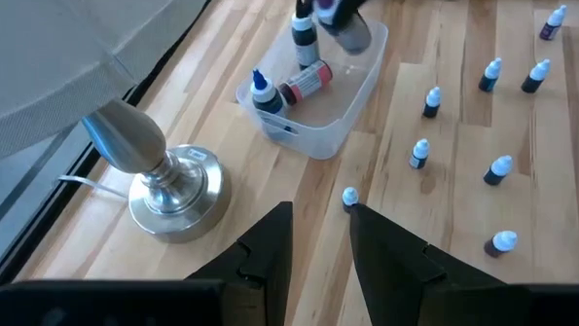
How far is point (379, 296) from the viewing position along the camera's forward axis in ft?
0.264

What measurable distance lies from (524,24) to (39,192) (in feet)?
2.631

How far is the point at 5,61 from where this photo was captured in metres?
0.119

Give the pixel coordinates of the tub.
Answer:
(328, 132)

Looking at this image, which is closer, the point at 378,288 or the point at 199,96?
the point at 378,288

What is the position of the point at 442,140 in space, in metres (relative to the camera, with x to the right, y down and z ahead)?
(0.204, -0.030, 0.414)

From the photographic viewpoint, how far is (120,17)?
0.454 ft

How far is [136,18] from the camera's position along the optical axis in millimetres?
145

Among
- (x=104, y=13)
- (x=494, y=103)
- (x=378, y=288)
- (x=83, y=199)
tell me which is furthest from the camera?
(x=83, y=199)

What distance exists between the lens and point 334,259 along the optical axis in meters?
0.359

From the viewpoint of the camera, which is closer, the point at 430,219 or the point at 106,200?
the point at 430,219

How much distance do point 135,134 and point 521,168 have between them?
435 millimetres

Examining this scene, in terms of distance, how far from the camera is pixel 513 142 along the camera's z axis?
0.394 metres

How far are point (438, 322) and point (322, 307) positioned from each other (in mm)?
307

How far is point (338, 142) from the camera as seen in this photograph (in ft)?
1.376

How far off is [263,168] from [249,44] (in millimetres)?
272

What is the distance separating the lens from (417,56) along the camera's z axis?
499 mm

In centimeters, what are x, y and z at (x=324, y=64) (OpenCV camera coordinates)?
(4.9, -13.6, 43.4)
